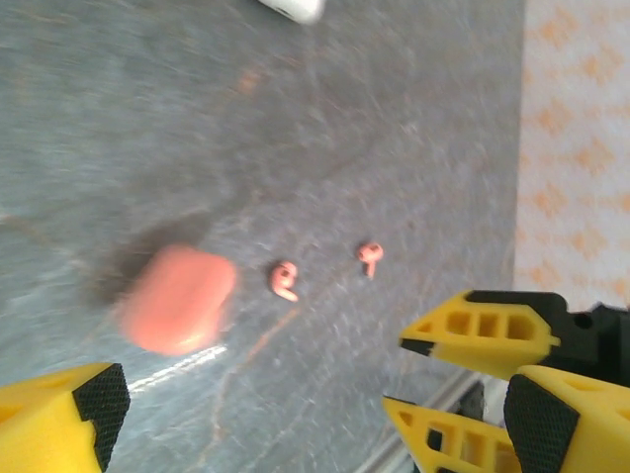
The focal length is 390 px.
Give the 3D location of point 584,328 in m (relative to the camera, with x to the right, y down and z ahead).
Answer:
(0.107, 0.036, 0.155)

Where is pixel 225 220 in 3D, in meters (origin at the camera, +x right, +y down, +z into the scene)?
(-0.058, -0.010, 0.249)

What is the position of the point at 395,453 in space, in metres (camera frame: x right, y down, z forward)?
(0.091, 0.247, 0.441)

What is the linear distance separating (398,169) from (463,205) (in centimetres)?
16.8

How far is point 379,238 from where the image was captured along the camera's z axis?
0.377 meters

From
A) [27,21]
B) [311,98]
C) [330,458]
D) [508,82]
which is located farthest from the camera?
[508,82]

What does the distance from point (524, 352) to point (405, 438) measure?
58mm

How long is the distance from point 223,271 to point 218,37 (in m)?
0.141

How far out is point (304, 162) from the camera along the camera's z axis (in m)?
0.294

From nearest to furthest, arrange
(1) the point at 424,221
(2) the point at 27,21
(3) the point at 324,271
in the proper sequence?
1. (2) the point at 27,21
2. (3) the point at 324,271
3. (1) the point at 424,221

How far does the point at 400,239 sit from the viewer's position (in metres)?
0.405

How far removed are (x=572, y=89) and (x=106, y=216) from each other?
2.390 feet

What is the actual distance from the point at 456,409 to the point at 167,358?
0.477 metres

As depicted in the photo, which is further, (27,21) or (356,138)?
(356,138)

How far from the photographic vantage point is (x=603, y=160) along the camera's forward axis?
628mm

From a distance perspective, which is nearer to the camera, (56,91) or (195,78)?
(56,91)

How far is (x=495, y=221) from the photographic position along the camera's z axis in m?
0.600

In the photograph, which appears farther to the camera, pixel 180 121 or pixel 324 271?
pixel 324 271

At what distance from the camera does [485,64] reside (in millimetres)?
518

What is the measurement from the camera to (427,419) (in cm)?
15.6

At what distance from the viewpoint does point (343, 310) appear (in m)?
0.347

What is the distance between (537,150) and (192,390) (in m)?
0.696

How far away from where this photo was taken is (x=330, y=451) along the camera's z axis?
0.354m
